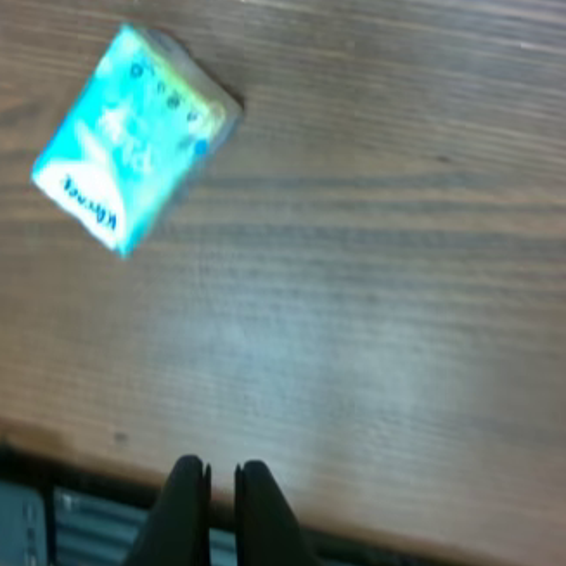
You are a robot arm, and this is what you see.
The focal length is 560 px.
Jaw opening for the teal Kleenex tissue pack at (137, 139)? I need it in cm. roughly 5.1 cm
From where this photo was taken, how far away is the teal Kleenex tissue pack at (137, 139)? I need it in cm. roughly 20.7 cm
real length of the teal Kleenex tissue pack at (137, 139)? I need it in cm. roughly 7.7 cm
